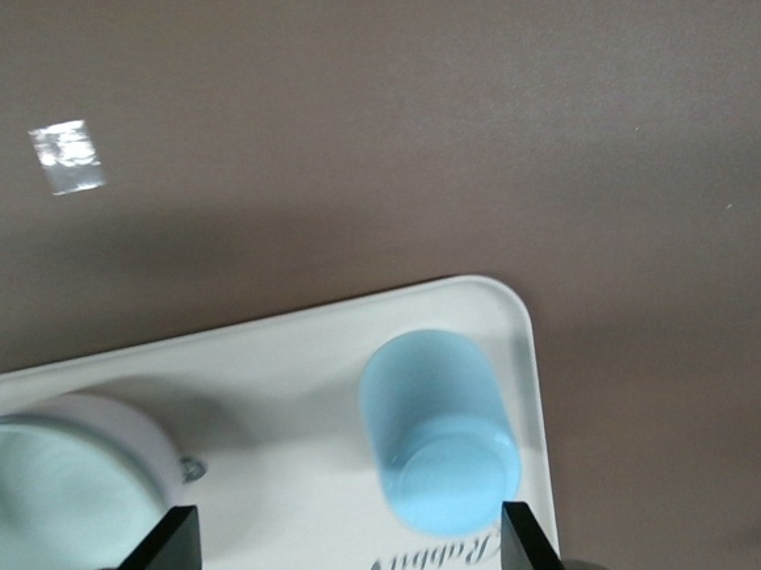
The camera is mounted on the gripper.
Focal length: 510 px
> how much to move the arm left or right and up or down so it lines up with the cup seen at 440,434
Reply in plain English.
That's 32mm to the right and 16mm up.
> How far forward must the end effector still travel before its fingertips draw even with the cup seen at 440,434? Reply in plain English.
About 33mm, forward only.
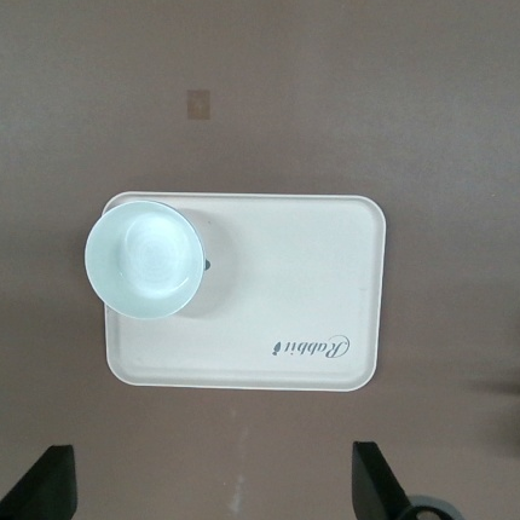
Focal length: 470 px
> how much to move the arm left or right and up or down so it lines up with the white cup seen at 143,260
Reply in plain English.
That's 100mm to the left and 47mm up.
> How far forward must the end effector still travel before its fingertips draw even with the tray seen at 290,283? Reply in plain English.
About 361mm, forward only.
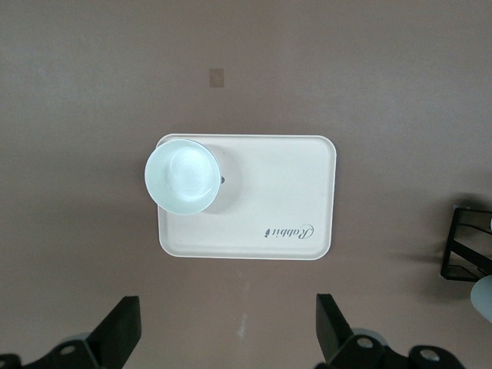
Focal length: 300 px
> how much to move the arm left or right and up or down so it lines up with the tray seen at 284,192
Reply in plain English.
That's 73mm to the right and 23mm up.
> How far forward must the end effector still travel before its fingertips draw even with the tray seen at 284,192? Reply in plain English.
About 360mm, forward only.
